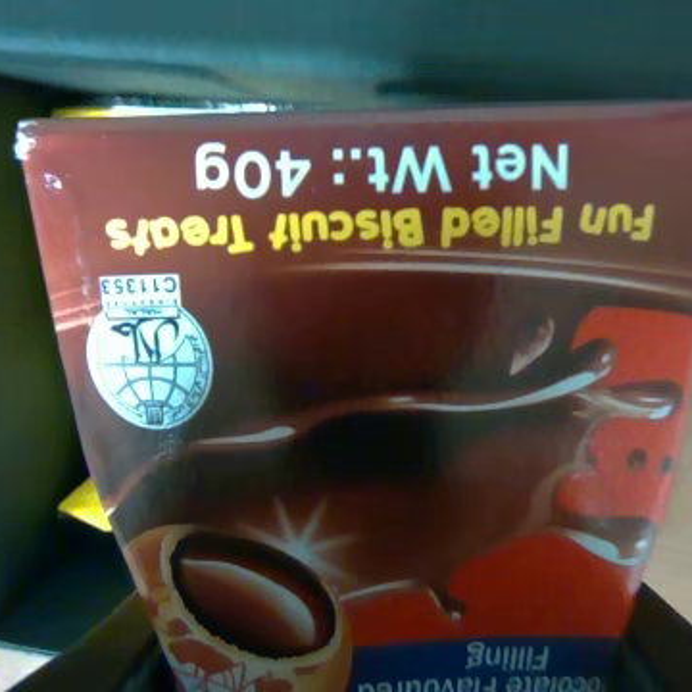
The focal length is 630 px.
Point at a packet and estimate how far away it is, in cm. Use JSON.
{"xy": [377, 295], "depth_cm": 5.2}
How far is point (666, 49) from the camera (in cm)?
13.0
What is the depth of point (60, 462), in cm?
23.4
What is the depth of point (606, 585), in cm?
6.0
